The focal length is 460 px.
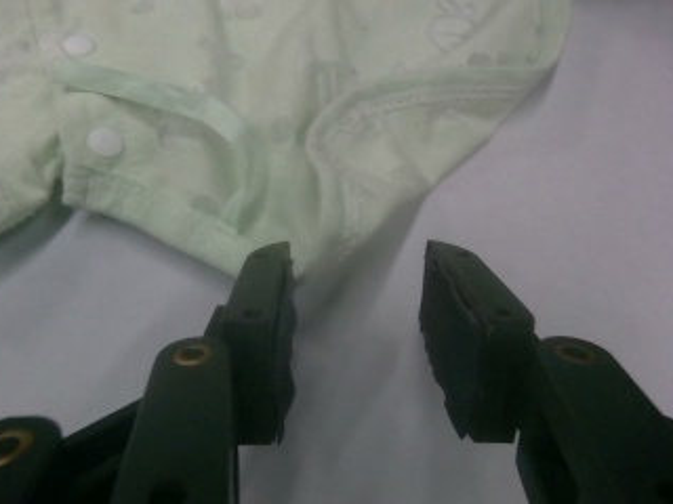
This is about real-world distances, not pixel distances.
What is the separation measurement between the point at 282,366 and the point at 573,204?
0.11 meters

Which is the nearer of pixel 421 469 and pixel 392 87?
pixel 421 469

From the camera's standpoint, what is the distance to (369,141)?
0.13 m

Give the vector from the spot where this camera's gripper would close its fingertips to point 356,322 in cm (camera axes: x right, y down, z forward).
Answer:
(0.1, 1.1, 0.6)

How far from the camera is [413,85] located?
0.14 meters

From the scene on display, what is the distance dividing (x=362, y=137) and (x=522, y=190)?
54 mm

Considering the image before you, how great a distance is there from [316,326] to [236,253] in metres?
0.03

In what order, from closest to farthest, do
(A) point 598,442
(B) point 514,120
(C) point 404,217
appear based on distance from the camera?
(A) point 598,442
(C) point 404,217
(B) point 514,120

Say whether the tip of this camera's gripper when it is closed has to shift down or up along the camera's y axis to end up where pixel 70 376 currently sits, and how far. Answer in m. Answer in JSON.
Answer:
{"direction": "down", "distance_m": 0.022}

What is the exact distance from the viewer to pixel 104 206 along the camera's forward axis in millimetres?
119

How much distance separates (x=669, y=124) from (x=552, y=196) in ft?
0.20

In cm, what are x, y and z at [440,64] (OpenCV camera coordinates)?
(3.4, -6.2, 15.2)

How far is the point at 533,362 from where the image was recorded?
70 mm

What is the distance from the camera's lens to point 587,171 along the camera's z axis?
0.15m

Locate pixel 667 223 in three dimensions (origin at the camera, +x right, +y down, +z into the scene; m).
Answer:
(0.103, -0.009, 0.147)

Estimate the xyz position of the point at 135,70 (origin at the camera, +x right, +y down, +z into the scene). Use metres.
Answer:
(-0.062, -0.056, 0.138)

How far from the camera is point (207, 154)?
117mm

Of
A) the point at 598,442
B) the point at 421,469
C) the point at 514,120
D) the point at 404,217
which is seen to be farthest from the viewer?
the point at 514,120

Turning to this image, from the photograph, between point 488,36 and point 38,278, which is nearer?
point 38,278

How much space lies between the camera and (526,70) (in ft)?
0.52

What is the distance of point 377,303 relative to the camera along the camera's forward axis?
122mm

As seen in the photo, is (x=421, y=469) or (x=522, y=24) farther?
(x=522, y=24)

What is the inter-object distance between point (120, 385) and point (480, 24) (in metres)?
0.17

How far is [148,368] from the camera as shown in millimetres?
108

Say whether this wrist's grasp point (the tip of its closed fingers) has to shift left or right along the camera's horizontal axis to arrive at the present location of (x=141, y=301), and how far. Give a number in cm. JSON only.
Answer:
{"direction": "left", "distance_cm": 5.4}

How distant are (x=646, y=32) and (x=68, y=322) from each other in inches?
9.15

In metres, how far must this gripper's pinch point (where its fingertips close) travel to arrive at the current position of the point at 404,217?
0.03
